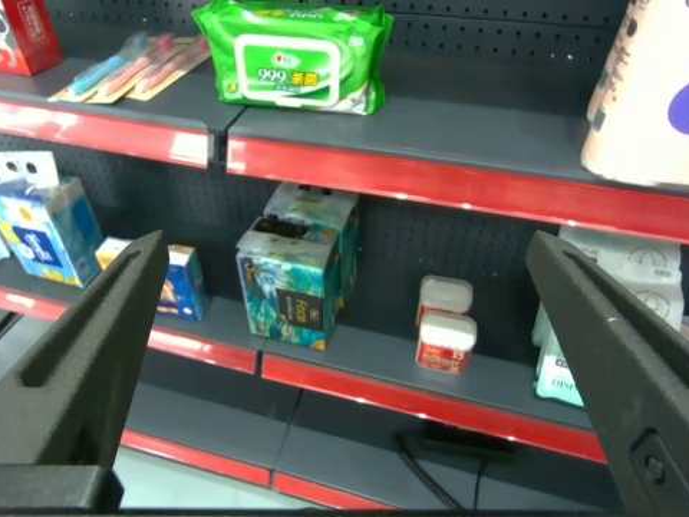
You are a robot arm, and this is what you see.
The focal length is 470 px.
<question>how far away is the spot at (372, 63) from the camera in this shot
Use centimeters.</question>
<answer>50.7</answer>
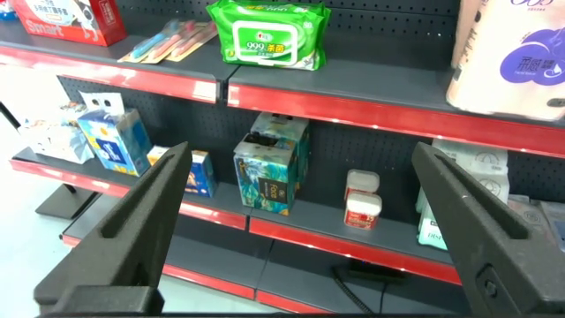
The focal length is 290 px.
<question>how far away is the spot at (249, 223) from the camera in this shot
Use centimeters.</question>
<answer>77.1</answer>
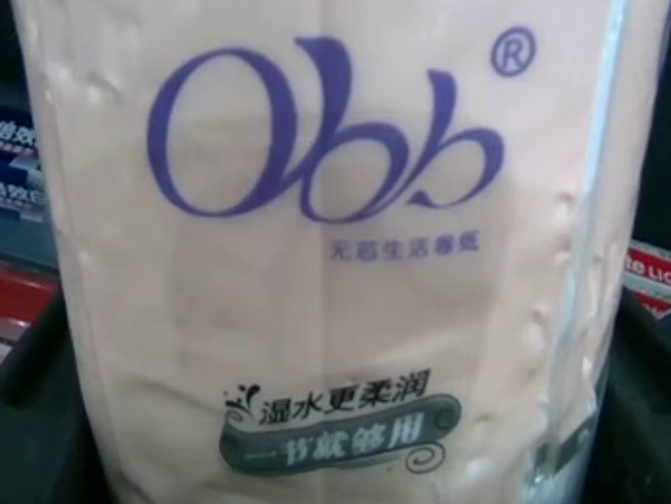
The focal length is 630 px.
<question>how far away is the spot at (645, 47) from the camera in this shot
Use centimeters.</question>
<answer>6.6</answer>
